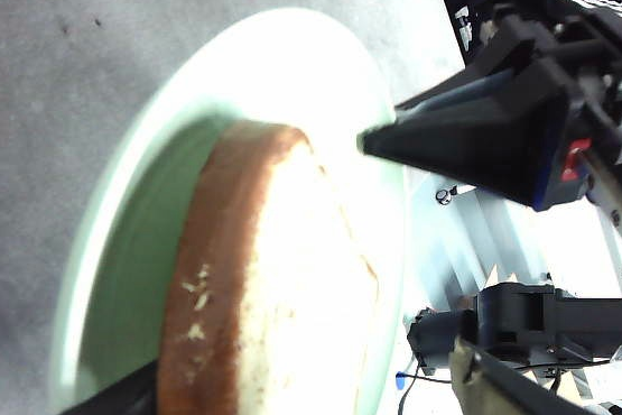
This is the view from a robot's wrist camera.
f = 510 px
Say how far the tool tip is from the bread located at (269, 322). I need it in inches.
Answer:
Around 1 inch to the bread located at (269, 322).
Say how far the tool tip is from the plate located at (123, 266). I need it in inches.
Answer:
Around 2 inches to the plate located at (123, 266).
